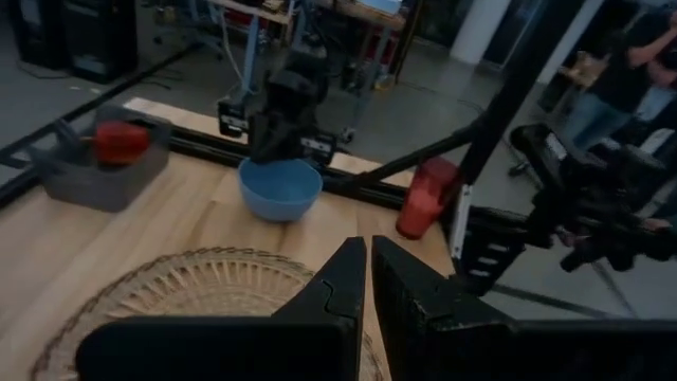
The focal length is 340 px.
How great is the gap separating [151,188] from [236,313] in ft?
0.979

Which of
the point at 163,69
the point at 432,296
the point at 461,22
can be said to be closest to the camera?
the point at 432,296

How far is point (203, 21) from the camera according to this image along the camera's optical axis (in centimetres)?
356.3

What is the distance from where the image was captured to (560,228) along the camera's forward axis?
0.789 metres

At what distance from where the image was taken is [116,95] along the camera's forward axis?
254.8 centimetres

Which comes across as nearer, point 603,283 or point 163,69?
point 603,283

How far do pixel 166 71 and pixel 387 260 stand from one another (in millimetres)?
3614

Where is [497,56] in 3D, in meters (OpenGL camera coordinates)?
(2.750, 2.405, -5.965)

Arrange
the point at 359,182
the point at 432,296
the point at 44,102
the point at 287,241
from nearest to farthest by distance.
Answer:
the point at 432,296, the point at 287,241, the point at 359,182, the point at 44,102

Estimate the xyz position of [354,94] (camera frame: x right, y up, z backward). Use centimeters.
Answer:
(14.2, 99.9, -345.7)

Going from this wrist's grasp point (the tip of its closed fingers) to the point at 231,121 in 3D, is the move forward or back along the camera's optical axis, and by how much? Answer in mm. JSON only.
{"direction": "forward", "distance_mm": 405}

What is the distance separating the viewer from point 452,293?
0.223ft

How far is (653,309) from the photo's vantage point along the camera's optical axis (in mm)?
2227

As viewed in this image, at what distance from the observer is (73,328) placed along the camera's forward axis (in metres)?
0.384

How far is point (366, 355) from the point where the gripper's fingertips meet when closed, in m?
0.410

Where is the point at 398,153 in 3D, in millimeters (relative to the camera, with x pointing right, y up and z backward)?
(501, 348, -2996)

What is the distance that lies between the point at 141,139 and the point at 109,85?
2.600 m

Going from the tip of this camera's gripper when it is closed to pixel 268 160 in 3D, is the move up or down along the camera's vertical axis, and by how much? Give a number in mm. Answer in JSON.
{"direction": "up", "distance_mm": 68}

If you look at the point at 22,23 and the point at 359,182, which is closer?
the point at 359,182

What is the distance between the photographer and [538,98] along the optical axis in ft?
17.220

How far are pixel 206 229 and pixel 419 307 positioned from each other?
21.97 inches

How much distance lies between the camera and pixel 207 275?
49.4 centimetres

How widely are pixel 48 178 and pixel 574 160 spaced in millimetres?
957

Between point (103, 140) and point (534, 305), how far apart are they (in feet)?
7.061

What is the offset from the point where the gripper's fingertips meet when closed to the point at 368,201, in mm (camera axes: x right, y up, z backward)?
(51, 2, -652)

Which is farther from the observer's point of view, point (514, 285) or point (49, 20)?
point (49, 20)

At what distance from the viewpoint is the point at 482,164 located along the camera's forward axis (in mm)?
693
